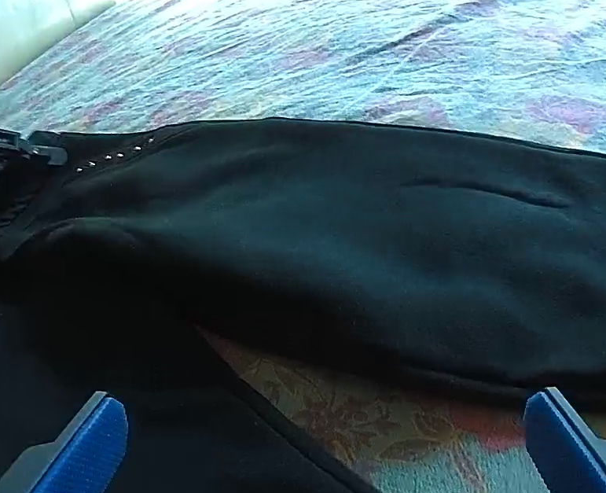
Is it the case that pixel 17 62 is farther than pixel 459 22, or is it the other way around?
pixel 17 62

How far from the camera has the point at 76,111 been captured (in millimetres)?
566

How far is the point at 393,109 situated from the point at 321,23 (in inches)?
9.89

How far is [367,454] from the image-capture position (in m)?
0.17

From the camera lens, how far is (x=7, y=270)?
31.5 centimetres

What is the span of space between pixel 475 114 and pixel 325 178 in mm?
117

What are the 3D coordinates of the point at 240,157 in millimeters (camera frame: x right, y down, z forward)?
(-44, -62, 336)

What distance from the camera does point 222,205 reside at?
0.994 ft

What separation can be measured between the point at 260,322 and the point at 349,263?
49mm

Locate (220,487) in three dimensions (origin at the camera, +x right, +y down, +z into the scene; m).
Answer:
(-0.033, 0.094, 0.172)

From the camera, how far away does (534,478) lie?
5.62 inches

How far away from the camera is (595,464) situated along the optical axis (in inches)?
2.86

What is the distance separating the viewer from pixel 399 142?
302mm

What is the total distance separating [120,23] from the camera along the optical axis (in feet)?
2.95

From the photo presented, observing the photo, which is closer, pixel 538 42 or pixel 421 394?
pixel 421 394

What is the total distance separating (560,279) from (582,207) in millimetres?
53

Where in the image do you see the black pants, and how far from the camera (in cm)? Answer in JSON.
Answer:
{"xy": [403, 251], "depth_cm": 23.2}

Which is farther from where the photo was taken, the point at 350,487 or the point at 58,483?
the point at 350,487
